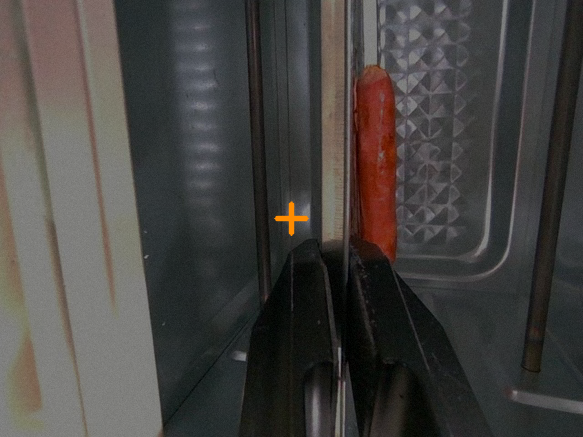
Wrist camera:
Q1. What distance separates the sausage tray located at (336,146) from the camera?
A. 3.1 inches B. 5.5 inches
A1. A.

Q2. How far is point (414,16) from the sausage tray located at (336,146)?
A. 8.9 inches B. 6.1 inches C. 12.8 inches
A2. A.

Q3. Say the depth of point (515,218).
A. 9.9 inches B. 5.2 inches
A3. A.

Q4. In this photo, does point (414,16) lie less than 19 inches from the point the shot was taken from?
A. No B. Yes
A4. B.

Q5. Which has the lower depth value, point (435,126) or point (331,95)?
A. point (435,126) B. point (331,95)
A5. B.

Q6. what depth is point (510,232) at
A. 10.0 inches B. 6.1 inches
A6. A.

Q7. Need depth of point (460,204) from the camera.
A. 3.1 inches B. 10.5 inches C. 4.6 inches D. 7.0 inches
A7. B.

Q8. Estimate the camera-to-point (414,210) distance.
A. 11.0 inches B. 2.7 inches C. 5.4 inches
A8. A.

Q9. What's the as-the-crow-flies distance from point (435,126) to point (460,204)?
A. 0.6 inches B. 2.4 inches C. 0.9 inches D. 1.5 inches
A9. B.

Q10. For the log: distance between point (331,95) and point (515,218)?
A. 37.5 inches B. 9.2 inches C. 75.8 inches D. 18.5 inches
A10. B.

